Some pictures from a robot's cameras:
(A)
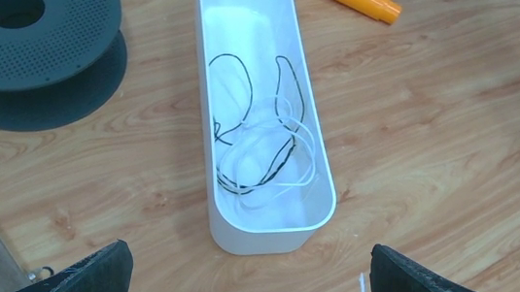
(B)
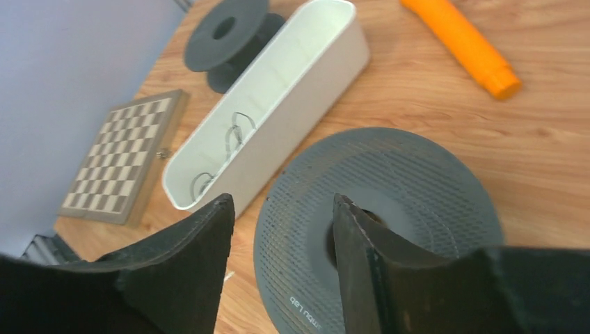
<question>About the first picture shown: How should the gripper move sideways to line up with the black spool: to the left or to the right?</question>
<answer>left</answer>
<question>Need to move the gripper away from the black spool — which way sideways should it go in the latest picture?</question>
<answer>left</answer>
